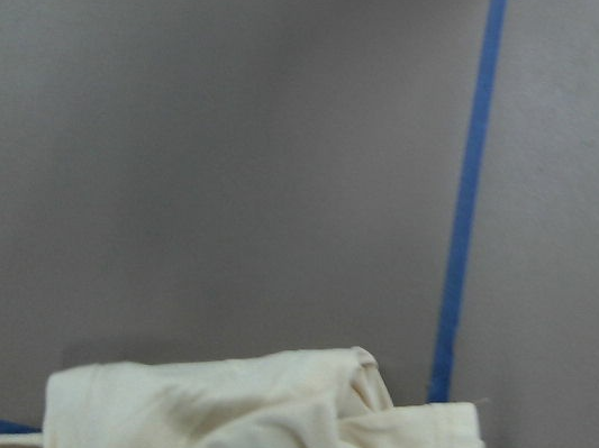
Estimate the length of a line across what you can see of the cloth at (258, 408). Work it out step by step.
Real span: about 18.7 cm
Endpoints: (46, 408), (474, 408)
Span in the image = 474 - 46 = 428 px
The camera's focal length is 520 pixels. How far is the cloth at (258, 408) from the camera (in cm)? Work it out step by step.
Depth = focal length * real span / span in the image = 520 * 18.7 / 428 = 22.7 cm
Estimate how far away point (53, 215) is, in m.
0.275
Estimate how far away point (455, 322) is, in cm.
25.8
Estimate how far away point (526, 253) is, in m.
0.269
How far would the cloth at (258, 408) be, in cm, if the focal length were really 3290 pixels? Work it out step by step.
Depth = focal length * real span / span in the image = 3290 * 18.7 / 428 = 143.7 cm
